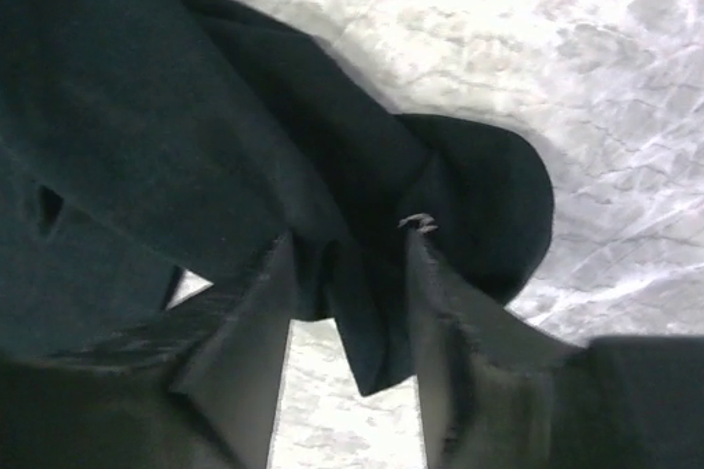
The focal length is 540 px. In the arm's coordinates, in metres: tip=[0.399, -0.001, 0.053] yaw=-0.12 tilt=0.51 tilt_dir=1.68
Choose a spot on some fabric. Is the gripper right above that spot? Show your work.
Fabric: pixel (128, 129)
Spot straight below the gripper: (363, 207)
Offset right in the picture ≈ -0.065 m
Offset up in the picture ≈ 0.028 m
Picture right, in the arm's axes = (cos(yaw), sin(yaw)) = (cos(-0.12), sin(-0.12)) = (0.993, -0.120)
Picture up, in the arm's axes = (-sin(yaw), cos(yaw)) = (0.120, 0.993)
Move = offset right * picture right + offset up * picture up = -0.065 * (0.993, -0.120) + 0.028 * (0.120, 0.993) = (-0.061, 0.036) m
Target = tip + move = (0.399, -0.001) + (-0.061, 0.036) = (0.338, 0.035) m
Distance to move = sqrt((-0.061)^2 + 0.036^2) = 0.071 m
Lined up (within 0.02 m)? 0.071 >= 0.02, so no
